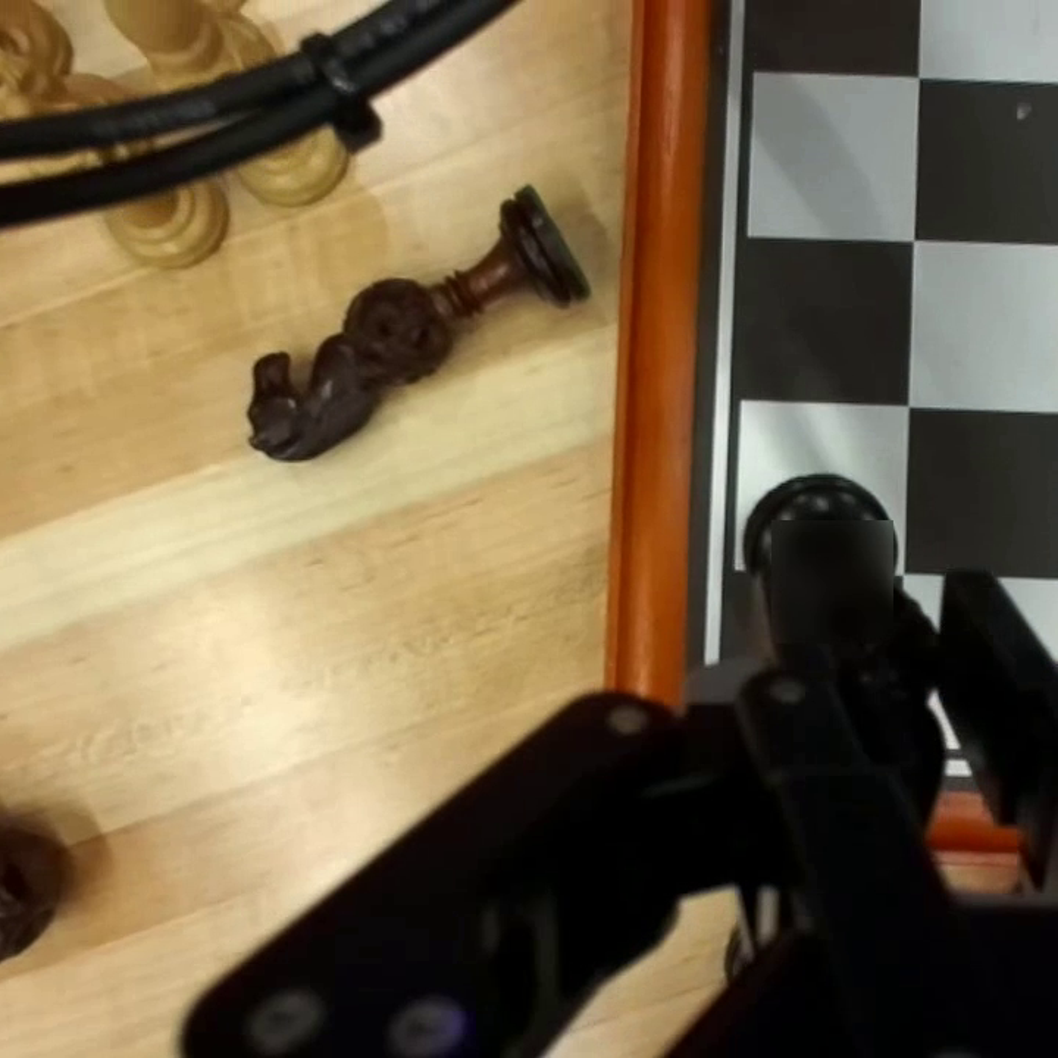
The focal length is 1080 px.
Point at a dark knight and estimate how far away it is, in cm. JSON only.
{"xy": [393, 331], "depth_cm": 25.6}
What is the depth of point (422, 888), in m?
0.09
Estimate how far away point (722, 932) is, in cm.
27.0
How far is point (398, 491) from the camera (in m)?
0.28
